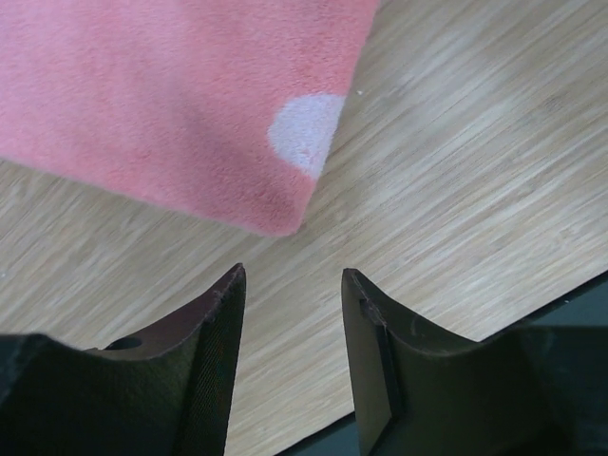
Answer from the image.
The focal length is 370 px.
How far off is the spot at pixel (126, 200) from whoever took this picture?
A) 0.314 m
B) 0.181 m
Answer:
B
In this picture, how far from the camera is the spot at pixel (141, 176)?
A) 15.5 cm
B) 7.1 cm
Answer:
A
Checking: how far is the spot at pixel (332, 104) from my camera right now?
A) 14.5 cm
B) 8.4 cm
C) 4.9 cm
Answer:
A
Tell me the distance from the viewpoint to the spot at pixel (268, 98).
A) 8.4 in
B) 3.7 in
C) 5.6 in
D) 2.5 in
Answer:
C
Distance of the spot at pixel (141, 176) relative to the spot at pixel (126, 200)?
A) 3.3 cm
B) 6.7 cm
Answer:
A
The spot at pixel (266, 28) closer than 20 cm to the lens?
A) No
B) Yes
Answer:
B
